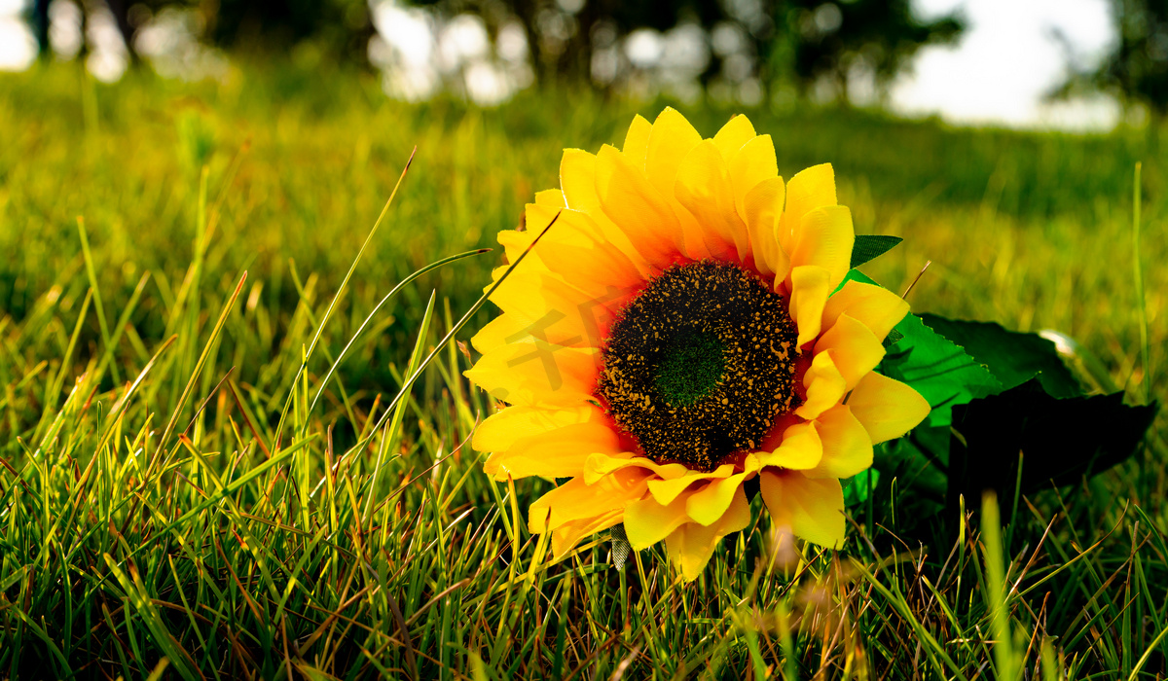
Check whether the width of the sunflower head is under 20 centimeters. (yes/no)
yes
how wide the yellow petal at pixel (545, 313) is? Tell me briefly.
Best guess: 2.0 centimeters.
